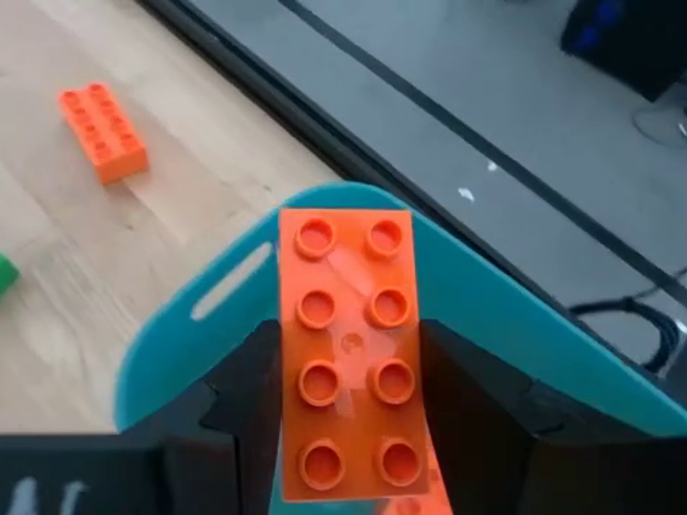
What's the straight distance from point x=444, y=173 over to the orange brick at x=347, y=359?
=> 1506 mm
depth of the orange brick at x=347, y=359
=> 102 mm
how far past point x=444, y=173 is point x=444, y=76, depth-wise
=> 259 mm
Estimate the true distance between point x=67, y=149 and point x=490, y=113.
=> 1694 mm
What's the z-distance of point x=490, y=113 from the camera?
=> 1747 mm
